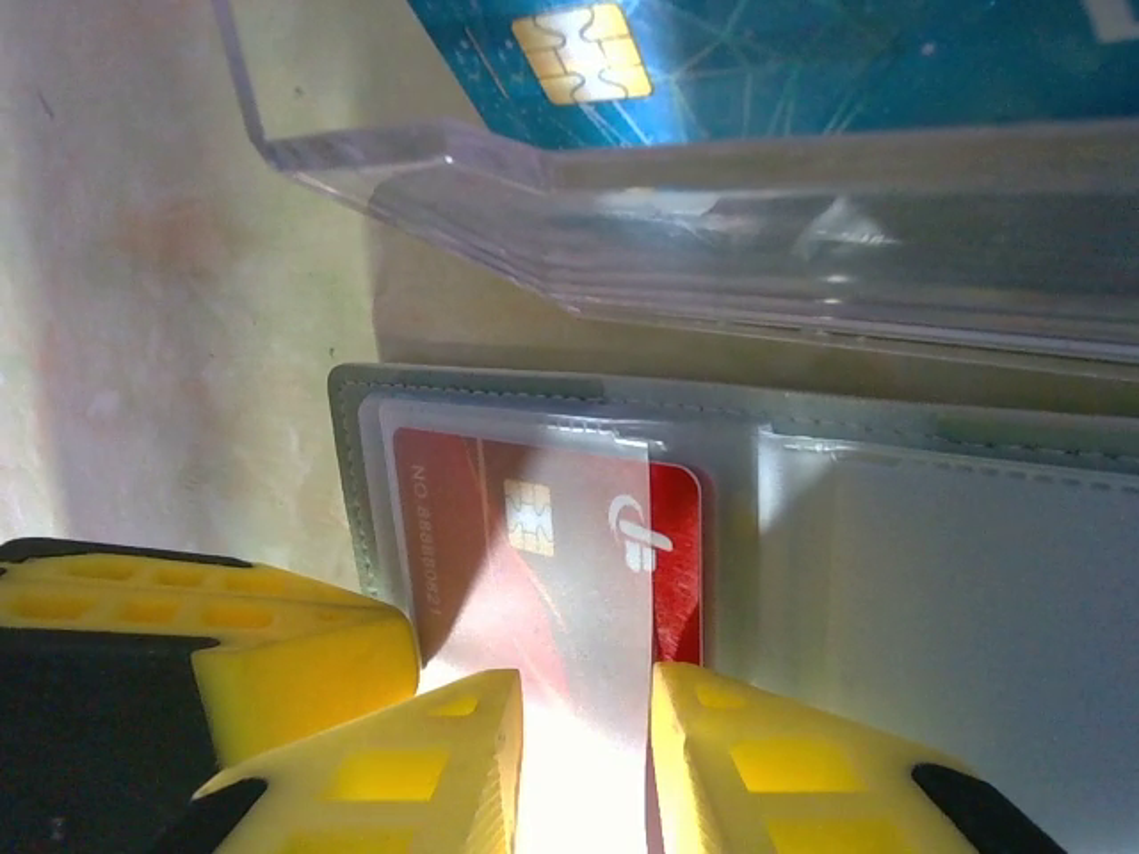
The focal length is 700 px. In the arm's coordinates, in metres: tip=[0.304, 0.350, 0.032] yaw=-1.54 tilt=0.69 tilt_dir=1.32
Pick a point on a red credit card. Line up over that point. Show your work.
Red credit card: pixel (536, 536)
Where the gripper would land: (617, 675)
Error right in the picture ≈ -0.013 m
Error up in the picture ≈ 0.018 m
Picture right, in the arm's axes = (cos(yaw), sin(yaw)) = (cos(-1.54), sin(-1.54)) = (0.031, -1.000)
Picture up, in the arm's axes = (-sin(yaw), cos(yaw)) = (1.000, 0.031)
Move = error right × picture right + error up × picture up = -0.013 × (0.031, -1.000) + 0.018 × (1.000, 0.031) = (0.018, 0.014) m
New position = tip + move = (0.304, 0.350) + (0.018, 0.014) = (0.322, 0.364) m
Length of the move = √(0.018² + 0.014²) = 0.023 m
Lined up to begin with (within 0.02 m)? 0.023 ≥ 0.02, so no
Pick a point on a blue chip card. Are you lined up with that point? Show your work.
Blue chip card: pixel (748, 54)
Where the gripper would land: (617, 675)
Error right in the picture ≈ 0.026 m
Error up in the picture ≈ 0.072 m
Picture right, in the arm's axes = (cos(yaw), sin(yaw)) = (cos(-1.54), sin(-1.54)) = (0.031, -1.000)
Picture up, in the arm's axes = (-sin(yaw), cos(yaw)) = (1.000, 0.031)
Move = error right × picture right + error up × picture up = 0.026 × (0.031, -1.000) + 0.072 × (1.000, 0.031) = (0.073, -0.024) m
New position = tip + move = (0.304, 0.350) + (0.073, -0.024) = (0.377, 0.326) m
Length of the move = √(0.073² + (-0.024)²) = 0.077 m
Lined up (within 0.02 m)? 0.077 ≥ 0.02, so no
